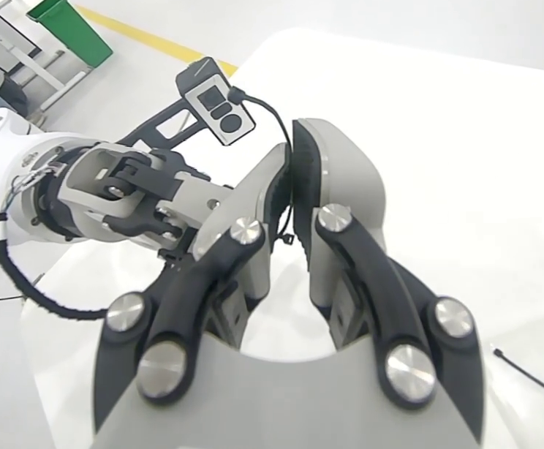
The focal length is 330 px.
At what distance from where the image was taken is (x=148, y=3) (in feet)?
8.157

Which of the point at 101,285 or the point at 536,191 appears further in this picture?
the point at 101,285

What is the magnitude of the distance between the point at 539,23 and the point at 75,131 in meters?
2.456

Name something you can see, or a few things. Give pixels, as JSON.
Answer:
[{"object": "thin black zip tie", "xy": [287, 239]}]

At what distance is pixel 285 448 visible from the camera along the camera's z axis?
0.062 meters

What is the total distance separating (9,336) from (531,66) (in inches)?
91.48

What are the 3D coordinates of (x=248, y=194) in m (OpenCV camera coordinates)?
(-0.007, -0.010, 0.102)

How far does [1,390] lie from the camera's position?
1.525 metres

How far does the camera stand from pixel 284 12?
1.684 m

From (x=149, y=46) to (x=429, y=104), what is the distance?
2382mm

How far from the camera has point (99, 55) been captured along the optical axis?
7.432 ft

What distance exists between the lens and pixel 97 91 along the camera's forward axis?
2129 mm

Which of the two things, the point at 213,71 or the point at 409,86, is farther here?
the point at 409,86

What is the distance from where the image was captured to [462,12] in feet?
3.850

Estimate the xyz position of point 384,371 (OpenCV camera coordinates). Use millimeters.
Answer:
(20, 25, 66)

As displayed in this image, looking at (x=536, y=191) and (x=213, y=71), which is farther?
(x=536, y=191)

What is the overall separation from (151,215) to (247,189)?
0.358 ft

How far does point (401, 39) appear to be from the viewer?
1.264m
